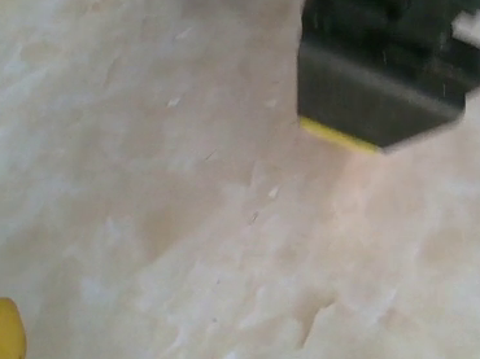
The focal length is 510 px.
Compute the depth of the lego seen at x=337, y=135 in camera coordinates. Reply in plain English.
The depth of the lego seen at x=337, y=135 is 0.188 metres.
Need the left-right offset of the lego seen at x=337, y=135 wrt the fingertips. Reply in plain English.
The lateral shift required before the jaws line up with the lego seen at x=337, y=135 is 0.023 metres right.
